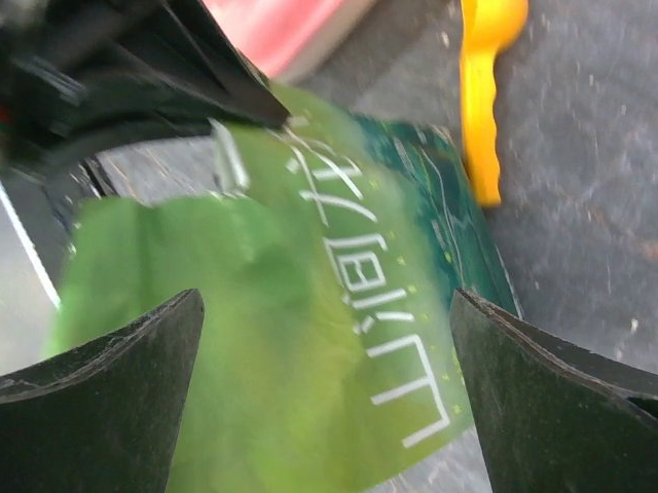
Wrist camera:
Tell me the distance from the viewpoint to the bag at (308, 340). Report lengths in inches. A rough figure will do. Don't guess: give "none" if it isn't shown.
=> about 7 inches
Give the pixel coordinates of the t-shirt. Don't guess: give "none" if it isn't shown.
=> none
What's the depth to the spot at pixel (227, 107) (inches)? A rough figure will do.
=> about 8 inches
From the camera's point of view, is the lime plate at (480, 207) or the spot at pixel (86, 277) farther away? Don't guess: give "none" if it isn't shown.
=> none
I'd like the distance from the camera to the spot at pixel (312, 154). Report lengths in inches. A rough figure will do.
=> about 8 inches
